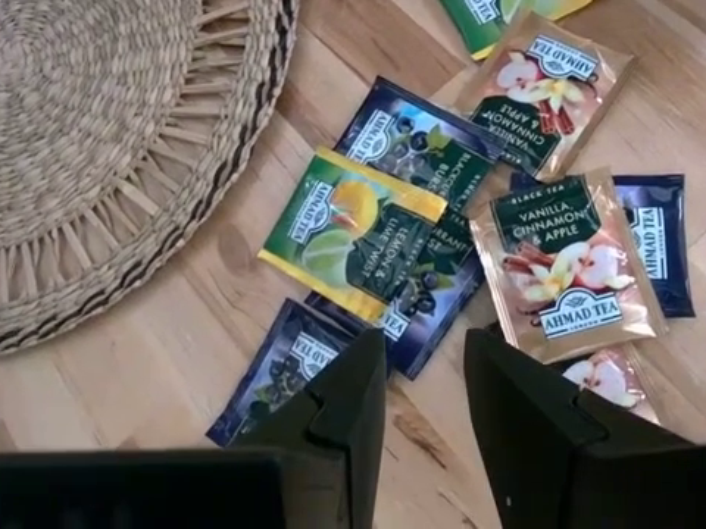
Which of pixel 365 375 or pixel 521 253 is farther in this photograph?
pixel 521 253

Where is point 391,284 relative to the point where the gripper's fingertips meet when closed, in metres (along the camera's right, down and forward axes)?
(0.000, -0.010, 0.105)

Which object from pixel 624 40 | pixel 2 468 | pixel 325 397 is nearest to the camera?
pixel 2 468

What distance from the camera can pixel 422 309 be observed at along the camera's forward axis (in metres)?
0.210

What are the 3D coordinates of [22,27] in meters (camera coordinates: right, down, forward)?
(-0.201, -0.145, 0.304)

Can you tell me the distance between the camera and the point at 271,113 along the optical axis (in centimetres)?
24.7

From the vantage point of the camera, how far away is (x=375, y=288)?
0.214m

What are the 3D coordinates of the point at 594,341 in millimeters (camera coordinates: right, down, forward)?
(98, 31, 187)

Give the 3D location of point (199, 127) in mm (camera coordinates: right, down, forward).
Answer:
(-82, -74, 262)

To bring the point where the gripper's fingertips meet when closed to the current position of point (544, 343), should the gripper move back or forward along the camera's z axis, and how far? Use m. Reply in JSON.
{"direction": "forward", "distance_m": 0.083}

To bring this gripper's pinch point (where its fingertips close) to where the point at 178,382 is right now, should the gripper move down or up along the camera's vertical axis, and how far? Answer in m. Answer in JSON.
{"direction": "down", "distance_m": 0.038}

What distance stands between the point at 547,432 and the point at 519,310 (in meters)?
0.140

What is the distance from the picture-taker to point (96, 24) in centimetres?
29.0

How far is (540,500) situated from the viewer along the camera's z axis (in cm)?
6.6

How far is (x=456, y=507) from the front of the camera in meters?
0.194

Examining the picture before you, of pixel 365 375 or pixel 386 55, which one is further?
pixel 386 55

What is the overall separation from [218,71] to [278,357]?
160 millimetres

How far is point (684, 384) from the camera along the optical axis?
182 millimetres

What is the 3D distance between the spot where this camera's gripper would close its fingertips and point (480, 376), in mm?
20

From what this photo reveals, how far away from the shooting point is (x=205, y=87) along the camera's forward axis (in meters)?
0.263

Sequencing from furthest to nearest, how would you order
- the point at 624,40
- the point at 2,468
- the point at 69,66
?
the point at 69,66 → the point at 624,40 → the point at 2,468

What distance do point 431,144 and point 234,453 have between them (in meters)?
0.207

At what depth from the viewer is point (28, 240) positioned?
269 millimetres

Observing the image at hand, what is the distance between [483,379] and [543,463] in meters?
0.025

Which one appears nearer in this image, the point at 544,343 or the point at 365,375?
the point at 365,375

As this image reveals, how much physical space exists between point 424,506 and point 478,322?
0.080 m
